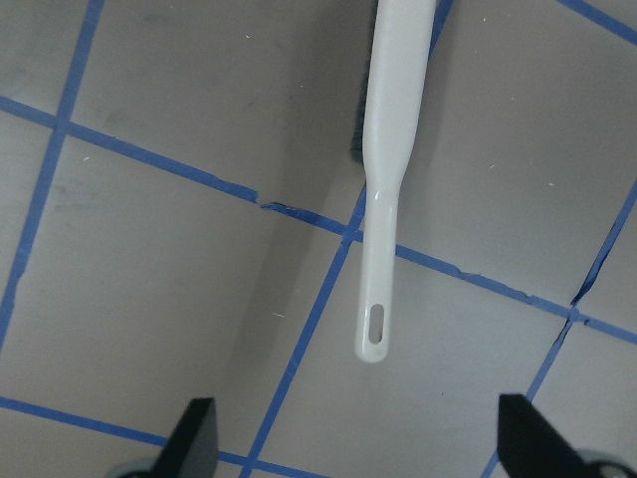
the handle at (379, 236) width across	22 mm
the handle at (379, 236) distance from lens	331 mm
the handle at (379, 236) end-to-end length	123 mm
